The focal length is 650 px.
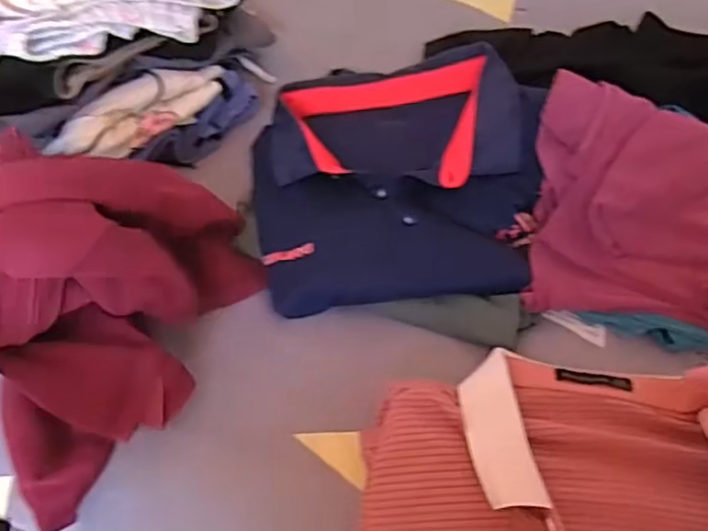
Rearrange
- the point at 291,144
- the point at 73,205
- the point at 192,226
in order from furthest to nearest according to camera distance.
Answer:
the point at 291,144 → the point at 192,226 → the point at 73,205

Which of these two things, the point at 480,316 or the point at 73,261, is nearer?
the point at 73,261

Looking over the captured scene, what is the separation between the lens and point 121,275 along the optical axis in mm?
405

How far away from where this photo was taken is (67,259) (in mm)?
379

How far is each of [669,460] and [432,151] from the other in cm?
31.4

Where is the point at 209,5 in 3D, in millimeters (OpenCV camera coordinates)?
(-135, -243, 605)

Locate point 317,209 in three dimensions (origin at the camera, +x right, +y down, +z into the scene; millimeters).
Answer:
(-31, -47, 551)

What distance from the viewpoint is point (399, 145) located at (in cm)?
60.3

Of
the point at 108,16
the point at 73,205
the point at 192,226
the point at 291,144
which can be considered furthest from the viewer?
the point at 291,144

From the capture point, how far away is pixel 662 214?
0.51 metres

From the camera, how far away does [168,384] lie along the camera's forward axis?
450 millimetres

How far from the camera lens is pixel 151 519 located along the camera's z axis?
18.93 inches

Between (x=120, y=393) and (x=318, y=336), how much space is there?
156 mm

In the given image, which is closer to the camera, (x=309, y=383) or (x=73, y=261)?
(x=73, y=261)

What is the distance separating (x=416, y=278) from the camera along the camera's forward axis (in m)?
0.53

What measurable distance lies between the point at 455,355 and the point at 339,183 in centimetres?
18.0

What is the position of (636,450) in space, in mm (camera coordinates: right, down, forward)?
(194, 127, 449)

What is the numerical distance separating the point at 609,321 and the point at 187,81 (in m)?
0.44

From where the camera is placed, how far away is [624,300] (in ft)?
1.73

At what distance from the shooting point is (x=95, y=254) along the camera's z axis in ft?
1.27

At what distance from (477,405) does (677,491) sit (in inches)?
5.54

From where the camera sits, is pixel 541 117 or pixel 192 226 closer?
pixel 192 226

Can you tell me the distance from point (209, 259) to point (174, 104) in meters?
0.18
